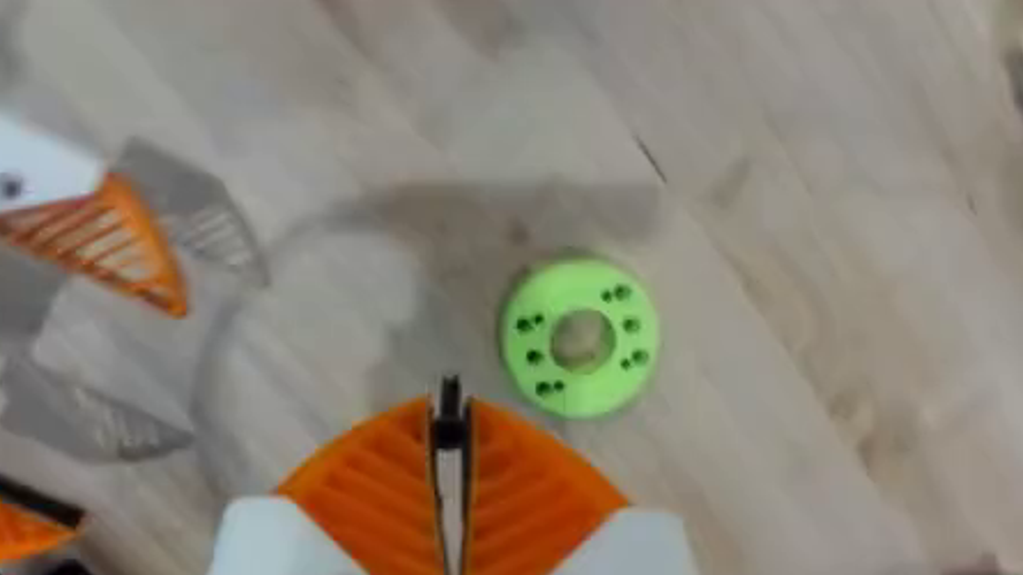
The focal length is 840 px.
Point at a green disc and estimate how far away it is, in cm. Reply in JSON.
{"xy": [580, 323], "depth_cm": 48.3}
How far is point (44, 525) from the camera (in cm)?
31.6
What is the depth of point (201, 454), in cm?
48.9
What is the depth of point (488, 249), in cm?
47.3
